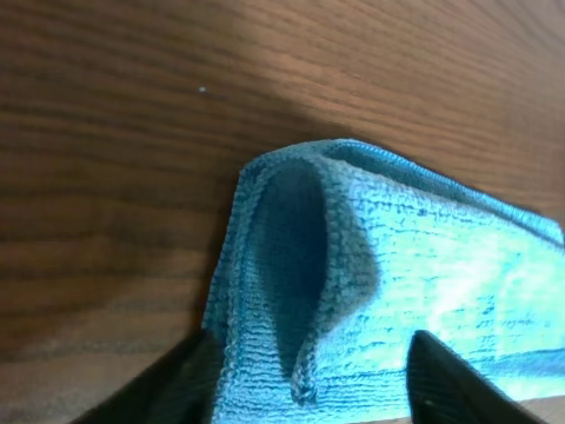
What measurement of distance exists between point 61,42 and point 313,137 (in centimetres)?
8.9

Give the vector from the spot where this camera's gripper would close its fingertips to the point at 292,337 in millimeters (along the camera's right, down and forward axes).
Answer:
(-2, 7, 31)

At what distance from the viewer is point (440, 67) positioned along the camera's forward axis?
0.20 meters

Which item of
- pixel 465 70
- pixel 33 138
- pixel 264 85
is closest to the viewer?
pixel 33 138

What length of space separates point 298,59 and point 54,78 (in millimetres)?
85

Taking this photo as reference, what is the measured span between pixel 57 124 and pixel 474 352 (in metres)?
0.21

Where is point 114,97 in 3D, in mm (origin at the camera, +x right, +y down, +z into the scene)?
(-50, -34, 117)

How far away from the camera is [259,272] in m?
0.12

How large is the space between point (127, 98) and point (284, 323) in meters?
0.09

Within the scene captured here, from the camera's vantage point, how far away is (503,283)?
0.651 ft

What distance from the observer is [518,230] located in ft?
0.64

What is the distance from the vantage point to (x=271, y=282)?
0.414 feet

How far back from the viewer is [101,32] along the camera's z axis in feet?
0.38

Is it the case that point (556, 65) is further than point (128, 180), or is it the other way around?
point (556, 65)

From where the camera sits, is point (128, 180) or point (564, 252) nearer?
point (128, 180)

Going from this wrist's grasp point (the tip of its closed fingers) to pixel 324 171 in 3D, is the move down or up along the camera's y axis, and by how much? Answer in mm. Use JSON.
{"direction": "up", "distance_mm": 46}

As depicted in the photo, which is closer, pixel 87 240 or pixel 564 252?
pixel 87 240

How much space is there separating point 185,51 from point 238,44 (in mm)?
20

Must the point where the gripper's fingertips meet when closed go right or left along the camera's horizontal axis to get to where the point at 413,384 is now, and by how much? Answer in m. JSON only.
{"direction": "right", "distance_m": 0.024}

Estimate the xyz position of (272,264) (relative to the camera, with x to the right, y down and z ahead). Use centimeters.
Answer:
(-0.3, 1.7, 12.7)

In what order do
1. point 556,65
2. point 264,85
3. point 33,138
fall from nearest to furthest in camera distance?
point 33,138 < point 264,85 < point 556,65

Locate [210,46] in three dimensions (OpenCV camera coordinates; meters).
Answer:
(-0.025, -0.057, 0.133)

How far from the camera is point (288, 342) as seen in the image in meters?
0.13

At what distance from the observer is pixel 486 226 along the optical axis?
16.8 cm

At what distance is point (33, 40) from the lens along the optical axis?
0.349 ft

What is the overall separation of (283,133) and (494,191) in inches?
6.23

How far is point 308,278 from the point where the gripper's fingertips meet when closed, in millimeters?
35
